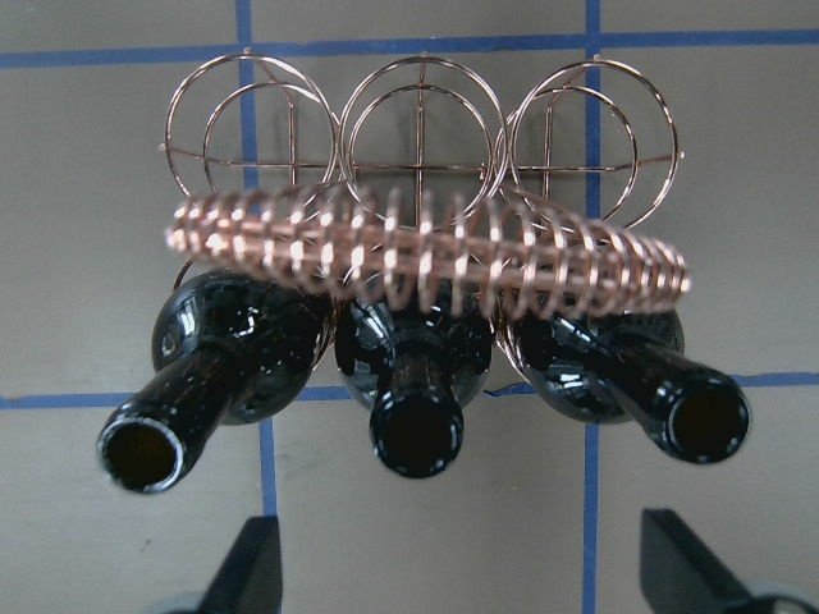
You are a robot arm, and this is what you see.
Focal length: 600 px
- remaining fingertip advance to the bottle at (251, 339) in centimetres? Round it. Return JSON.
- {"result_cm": 8}
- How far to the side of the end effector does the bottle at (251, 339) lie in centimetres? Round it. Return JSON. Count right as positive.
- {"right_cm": -8}
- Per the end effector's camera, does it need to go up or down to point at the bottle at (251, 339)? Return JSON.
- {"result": "up"}
